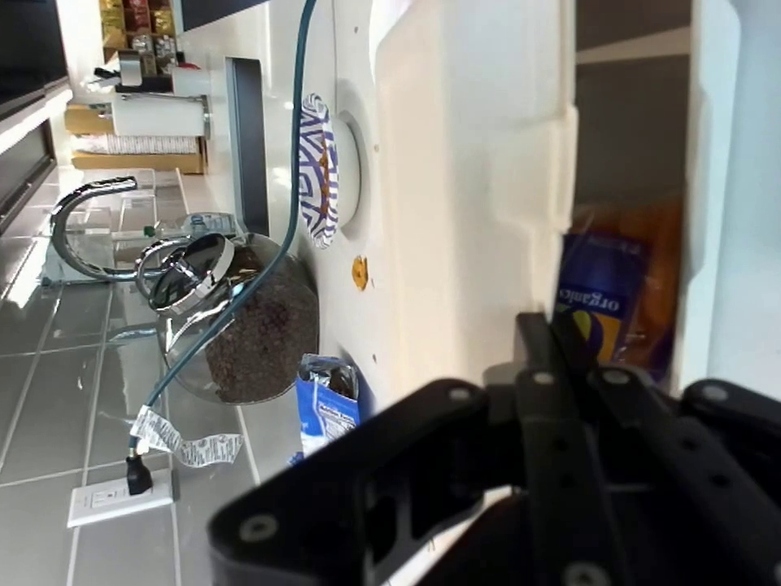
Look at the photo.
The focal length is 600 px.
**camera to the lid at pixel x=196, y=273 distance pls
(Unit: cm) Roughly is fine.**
It's roughly 76cm from the lens.

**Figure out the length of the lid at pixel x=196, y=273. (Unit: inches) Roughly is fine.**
I make the lid at pixel x=196, y=273 about 5in.

